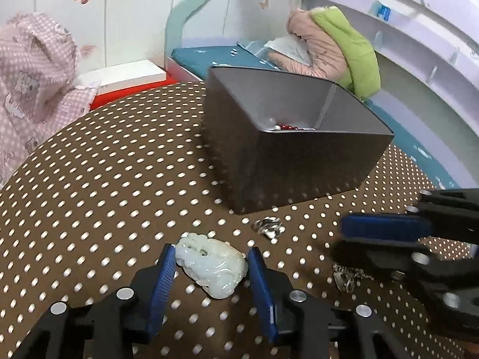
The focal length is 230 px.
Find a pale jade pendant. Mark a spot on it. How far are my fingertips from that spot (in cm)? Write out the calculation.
Where the fingertips would meet: pixel (210, 254), depth: about 13.1 cm
Pale jade pendant: pixel (211, 267), depth: about 11.7 cm
Ahead = object depth - fingertip depth = 11.7 - 13.1 = -1.4 cm
Right of the fingertips: about 0.0 cm
Down from the fingertips: about 0.3 cm
Straight-line distance = sqrt(ahead^2 + right^2 + down^2) = sqrt((-1.4)^2 + 0.0^2 + 0.3^2) = 1.4 cm
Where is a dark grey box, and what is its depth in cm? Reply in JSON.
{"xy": [285, 163], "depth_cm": 12.4}
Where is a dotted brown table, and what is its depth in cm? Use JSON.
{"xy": [81, 216], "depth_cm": 13.6}
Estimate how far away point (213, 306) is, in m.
0.113
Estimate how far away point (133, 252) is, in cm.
12.7
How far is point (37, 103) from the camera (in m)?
0.608
